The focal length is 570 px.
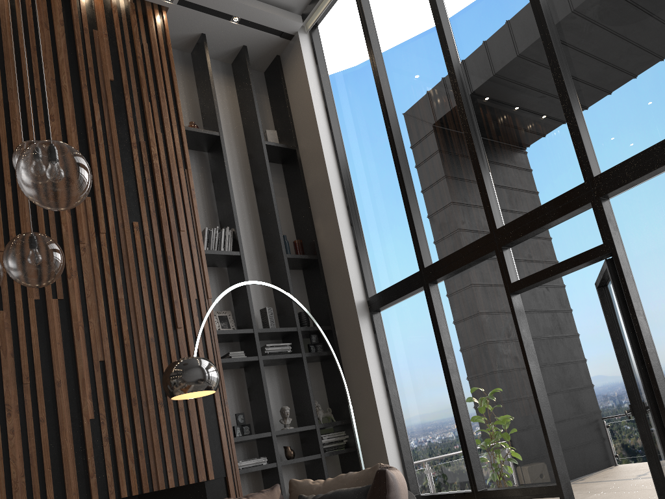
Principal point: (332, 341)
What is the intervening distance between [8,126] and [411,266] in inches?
145

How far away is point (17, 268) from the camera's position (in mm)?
2357

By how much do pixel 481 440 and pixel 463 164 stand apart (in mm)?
2427

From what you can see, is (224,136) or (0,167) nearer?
(0,167)

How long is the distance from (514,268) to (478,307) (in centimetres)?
49

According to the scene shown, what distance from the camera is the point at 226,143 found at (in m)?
6.45

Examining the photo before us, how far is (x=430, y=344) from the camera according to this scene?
5.41 meters

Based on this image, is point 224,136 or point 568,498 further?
point 224,136

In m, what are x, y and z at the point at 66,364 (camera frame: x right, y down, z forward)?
(-2.06, 0.18, 4.41)

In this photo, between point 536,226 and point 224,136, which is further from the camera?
point 224,136

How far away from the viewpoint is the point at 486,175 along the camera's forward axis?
4739 millimetres

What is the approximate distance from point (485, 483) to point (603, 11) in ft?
12.2

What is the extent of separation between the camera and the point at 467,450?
196 inches

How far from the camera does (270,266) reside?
6.29 meters

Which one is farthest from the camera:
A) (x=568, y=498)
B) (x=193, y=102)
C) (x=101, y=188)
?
(x=193, y=102)

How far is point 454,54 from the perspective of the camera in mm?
4961

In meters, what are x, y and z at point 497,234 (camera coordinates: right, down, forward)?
(1.34, -0.87, 4.61)

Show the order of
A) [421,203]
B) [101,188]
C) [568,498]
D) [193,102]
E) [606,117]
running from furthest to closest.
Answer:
[193,102] > [421,203] > [101,188] > [568,498] > [606,117]

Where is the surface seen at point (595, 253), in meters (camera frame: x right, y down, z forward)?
(1.83, -0.62, 3.96)

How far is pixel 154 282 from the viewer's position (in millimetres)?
4977

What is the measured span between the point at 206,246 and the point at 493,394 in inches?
121

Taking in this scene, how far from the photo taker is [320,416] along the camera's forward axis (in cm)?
595

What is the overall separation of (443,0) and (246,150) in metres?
2.63
